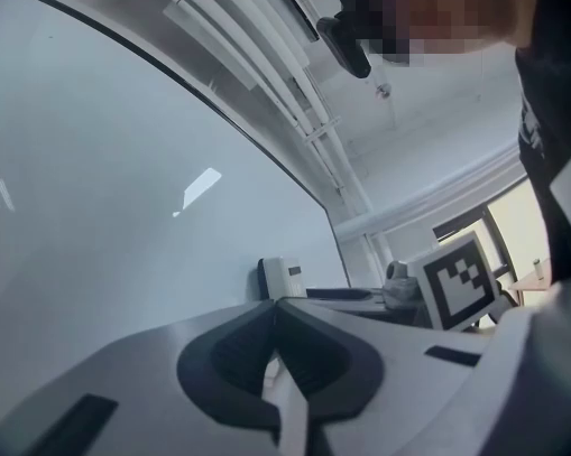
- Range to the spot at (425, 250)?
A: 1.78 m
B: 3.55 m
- A
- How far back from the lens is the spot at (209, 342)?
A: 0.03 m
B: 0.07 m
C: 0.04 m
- B
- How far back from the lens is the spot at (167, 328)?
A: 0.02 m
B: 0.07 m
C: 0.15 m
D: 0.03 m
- B
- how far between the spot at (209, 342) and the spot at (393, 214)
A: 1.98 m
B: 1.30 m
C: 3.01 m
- A
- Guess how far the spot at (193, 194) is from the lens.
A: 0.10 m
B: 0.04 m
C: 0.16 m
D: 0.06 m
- C
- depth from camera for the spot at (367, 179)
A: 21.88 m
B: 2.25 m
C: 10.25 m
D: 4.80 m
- B
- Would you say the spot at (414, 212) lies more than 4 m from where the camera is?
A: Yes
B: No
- B
